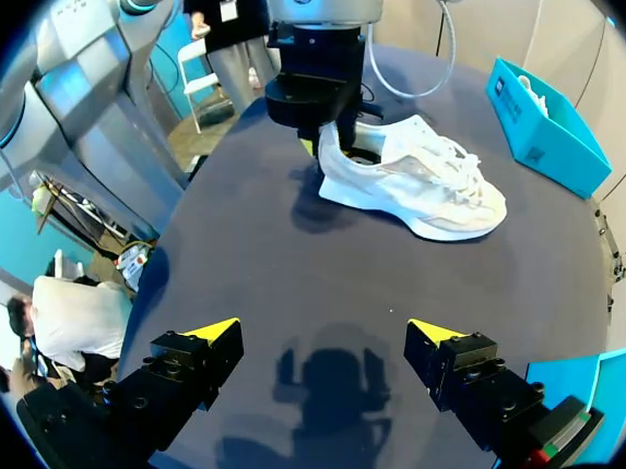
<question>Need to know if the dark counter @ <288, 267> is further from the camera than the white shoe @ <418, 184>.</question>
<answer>yes</answer>
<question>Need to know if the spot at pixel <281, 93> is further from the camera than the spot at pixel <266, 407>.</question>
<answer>no</answer>
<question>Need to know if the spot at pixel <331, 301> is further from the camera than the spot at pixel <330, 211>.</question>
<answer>no</answer>
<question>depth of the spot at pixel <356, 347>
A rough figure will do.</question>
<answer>25cm</answer>
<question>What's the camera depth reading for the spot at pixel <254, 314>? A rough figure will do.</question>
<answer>28cm</answer>
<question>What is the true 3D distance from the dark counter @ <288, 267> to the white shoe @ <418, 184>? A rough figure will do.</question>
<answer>20cm</answer>
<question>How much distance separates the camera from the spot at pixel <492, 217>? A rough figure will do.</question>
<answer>26cm</answer>
